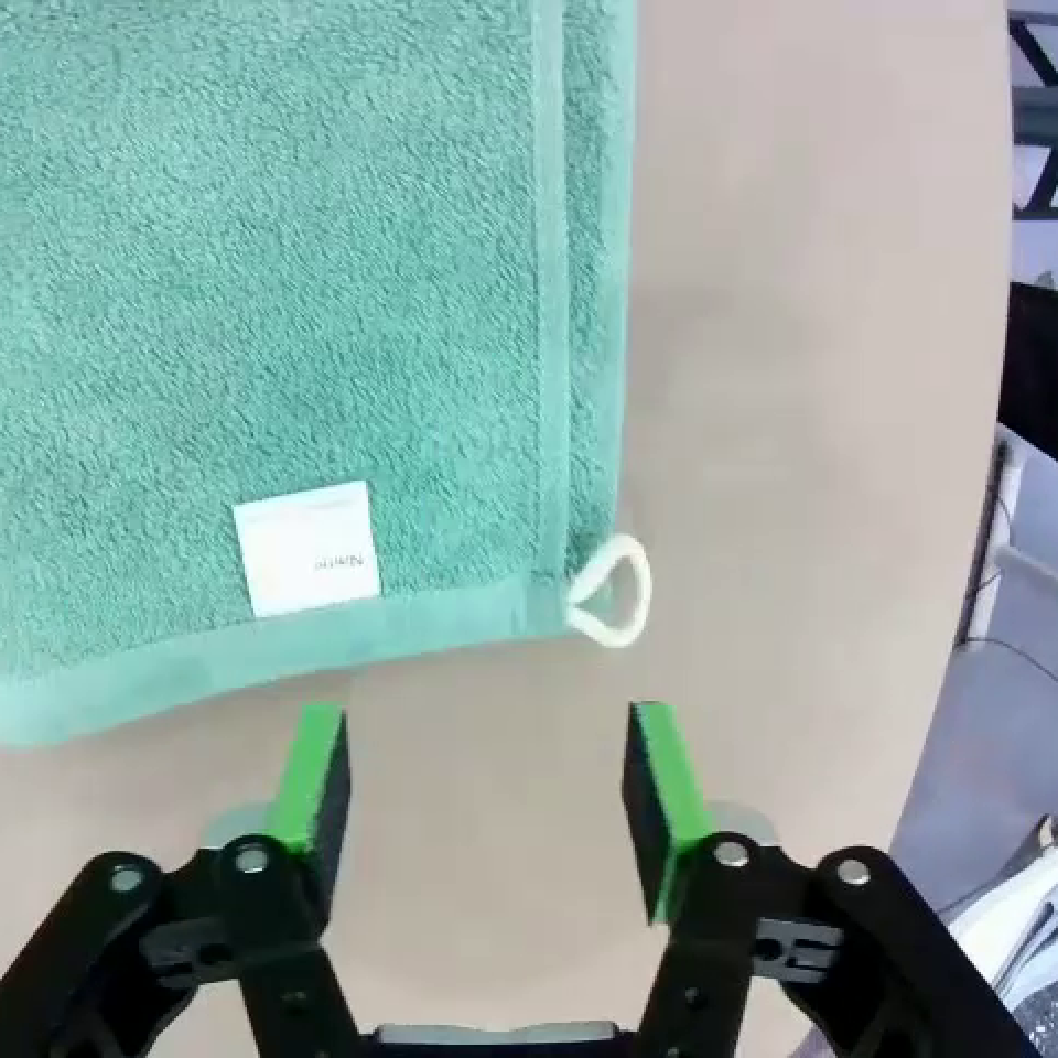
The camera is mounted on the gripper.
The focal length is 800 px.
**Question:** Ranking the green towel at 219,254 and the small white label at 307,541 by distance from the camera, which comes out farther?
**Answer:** The small white label

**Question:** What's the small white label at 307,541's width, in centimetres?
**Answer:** 3.3 cm

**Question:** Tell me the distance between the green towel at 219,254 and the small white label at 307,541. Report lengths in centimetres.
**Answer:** 7.3 cm

